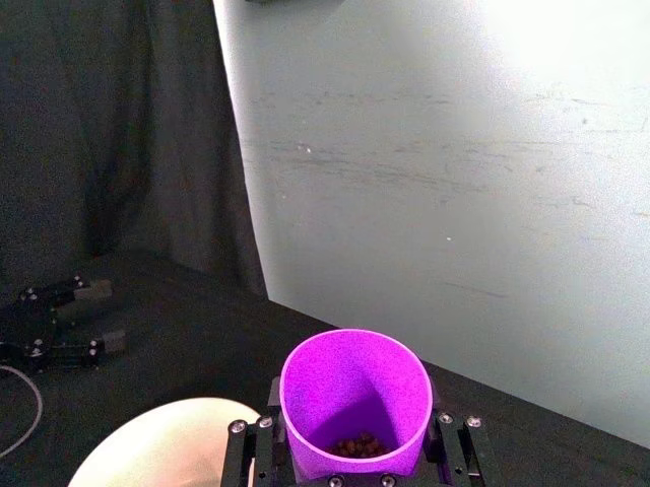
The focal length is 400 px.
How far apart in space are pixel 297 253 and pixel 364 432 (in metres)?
0.823

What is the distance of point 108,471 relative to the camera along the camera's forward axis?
0.282m

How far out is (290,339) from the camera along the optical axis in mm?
526

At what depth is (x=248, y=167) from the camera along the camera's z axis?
1004 mm

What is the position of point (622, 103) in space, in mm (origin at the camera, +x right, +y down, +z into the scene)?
(387, -183, 515)

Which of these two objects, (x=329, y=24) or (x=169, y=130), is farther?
(x=169, y=130)

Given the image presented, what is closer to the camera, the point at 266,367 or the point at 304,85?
the point at 266,367

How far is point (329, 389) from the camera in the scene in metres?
0.166

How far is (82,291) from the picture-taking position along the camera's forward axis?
41.6 centimetres

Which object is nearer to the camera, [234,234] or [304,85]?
[304,85]

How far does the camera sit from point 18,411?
1.437 feet

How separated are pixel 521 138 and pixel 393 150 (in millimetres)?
220

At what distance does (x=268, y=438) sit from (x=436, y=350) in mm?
751

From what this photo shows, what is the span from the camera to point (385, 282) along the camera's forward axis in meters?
0.847

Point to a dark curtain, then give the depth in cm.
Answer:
(113, 133), 80.1 cm

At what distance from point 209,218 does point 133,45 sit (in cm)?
38.5

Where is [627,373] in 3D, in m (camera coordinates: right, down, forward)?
(0.471, 0.202, 0.616)

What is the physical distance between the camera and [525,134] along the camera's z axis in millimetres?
595
